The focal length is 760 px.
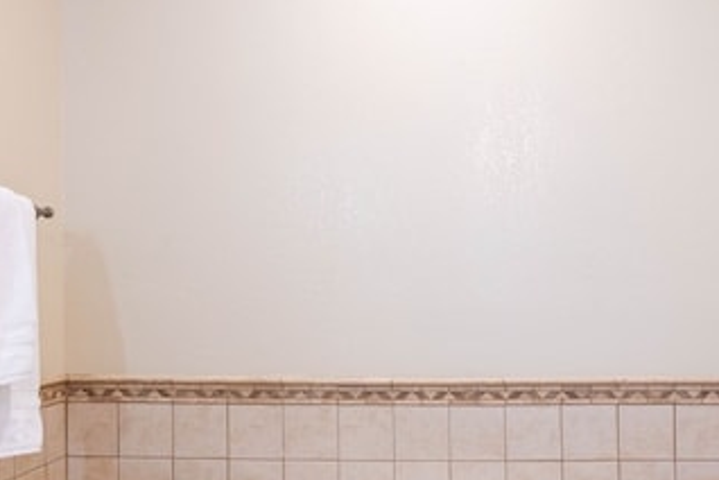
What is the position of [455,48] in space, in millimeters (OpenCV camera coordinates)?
(271, -520, 2120)

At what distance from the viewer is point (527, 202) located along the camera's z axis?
205 cm

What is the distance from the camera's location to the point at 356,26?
7.08ft

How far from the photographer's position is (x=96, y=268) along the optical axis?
2.18 meters

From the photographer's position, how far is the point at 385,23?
2.15m

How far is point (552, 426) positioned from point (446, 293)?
465 millimetres

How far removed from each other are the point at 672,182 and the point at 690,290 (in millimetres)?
302

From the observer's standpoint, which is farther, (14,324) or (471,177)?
(471,177)

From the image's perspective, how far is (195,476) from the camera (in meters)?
2.09

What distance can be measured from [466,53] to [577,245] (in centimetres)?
61

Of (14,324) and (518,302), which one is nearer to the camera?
(14,324)

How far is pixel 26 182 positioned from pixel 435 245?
1.06m

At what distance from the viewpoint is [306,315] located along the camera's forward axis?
2.09m

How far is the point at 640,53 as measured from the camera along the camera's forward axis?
6.79ft

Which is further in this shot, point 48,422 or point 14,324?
point 48,422

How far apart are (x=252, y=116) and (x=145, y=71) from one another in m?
0.32

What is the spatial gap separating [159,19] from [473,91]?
89 centimetres

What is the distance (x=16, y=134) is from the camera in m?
2.00

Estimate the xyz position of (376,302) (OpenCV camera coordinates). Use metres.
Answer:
(0.05, 0.17, 2.07)

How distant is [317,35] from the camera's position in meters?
2.17

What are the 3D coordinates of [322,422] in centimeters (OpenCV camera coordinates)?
(-10, 50, 204)
